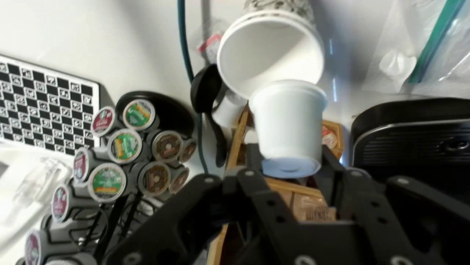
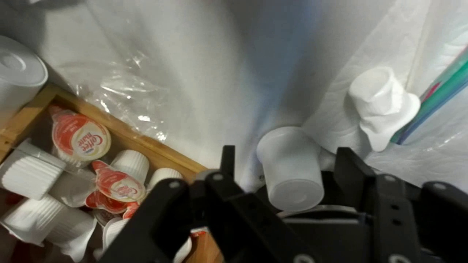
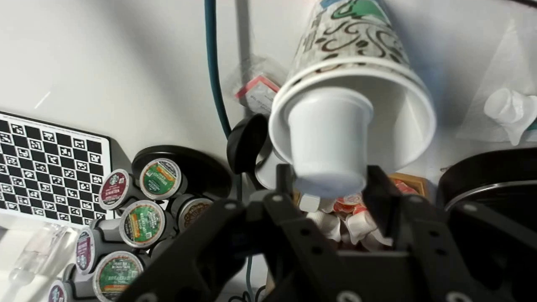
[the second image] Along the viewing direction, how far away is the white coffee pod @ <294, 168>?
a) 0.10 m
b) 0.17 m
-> b
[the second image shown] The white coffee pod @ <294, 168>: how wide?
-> 0.04 m
